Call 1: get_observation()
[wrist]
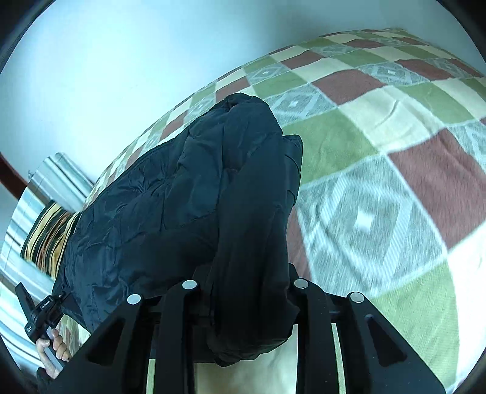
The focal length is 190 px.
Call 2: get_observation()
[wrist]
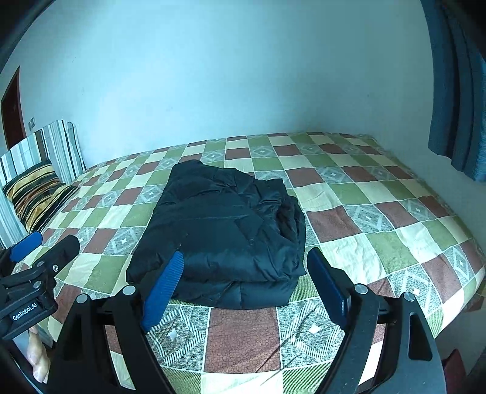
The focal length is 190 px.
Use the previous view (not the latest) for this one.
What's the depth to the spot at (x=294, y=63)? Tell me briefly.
About 0.323 m from the camera.
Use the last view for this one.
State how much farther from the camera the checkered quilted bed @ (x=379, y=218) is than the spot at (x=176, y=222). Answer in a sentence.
I'd say 0.078 m.
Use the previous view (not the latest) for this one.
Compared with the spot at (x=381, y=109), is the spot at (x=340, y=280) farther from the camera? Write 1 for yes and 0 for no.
0
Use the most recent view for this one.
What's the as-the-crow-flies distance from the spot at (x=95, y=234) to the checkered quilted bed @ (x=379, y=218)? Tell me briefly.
roughly 0.744 m
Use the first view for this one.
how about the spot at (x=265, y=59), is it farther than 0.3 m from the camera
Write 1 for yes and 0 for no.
1
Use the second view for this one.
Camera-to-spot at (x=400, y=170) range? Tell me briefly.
Somewhere near 0.507 m.
